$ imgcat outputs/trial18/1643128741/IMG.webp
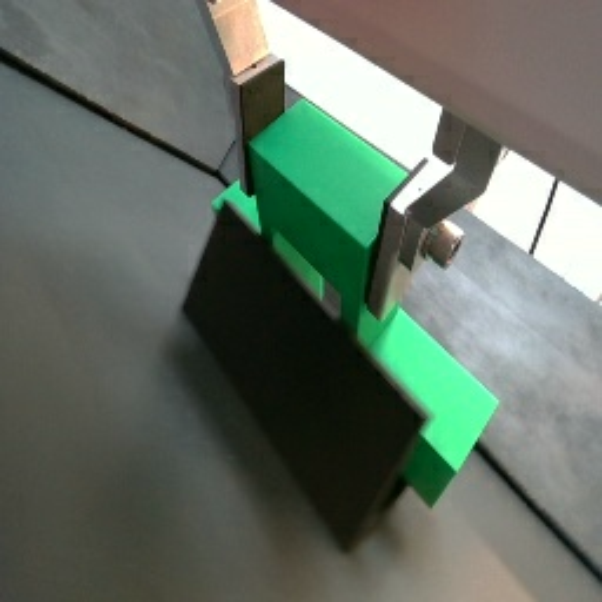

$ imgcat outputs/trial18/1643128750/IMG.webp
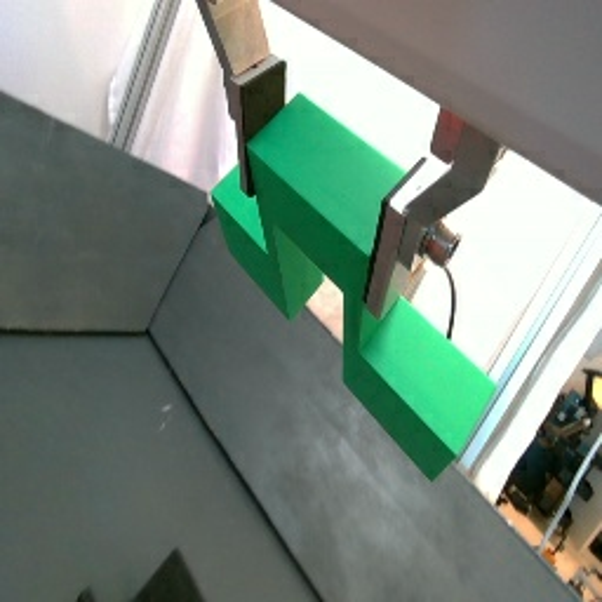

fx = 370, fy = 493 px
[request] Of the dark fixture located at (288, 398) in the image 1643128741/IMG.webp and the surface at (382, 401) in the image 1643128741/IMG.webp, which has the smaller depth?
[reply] the surface at (382, 401) in the image 1643128741/IMG.webp
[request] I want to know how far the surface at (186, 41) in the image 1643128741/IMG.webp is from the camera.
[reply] 18.9 inches
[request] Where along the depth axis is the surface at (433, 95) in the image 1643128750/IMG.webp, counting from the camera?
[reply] 2.8 inches
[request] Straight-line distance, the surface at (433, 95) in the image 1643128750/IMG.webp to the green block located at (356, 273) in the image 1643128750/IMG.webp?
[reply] 2.5 inches
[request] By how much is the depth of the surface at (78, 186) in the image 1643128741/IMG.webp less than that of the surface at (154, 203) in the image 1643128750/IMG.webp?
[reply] 14.2 inches
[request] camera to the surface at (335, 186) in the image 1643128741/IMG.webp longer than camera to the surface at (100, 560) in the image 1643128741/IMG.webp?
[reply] yep
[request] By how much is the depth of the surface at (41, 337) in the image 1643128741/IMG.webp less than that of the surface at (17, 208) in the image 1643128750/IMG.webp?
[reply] 11.7 inches
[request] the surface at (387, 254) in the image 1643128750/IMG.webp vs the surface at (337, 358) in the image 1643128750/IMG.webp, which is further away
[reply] the surface at (337, 358) in the image 1643128750/IMG.webp
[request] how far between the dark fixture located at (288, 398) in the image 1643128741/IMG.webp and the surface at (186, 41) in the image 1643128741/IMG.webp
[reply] 18.0 inches
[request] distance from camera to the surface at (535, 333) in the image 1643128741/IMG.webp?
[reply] 14.4 inches
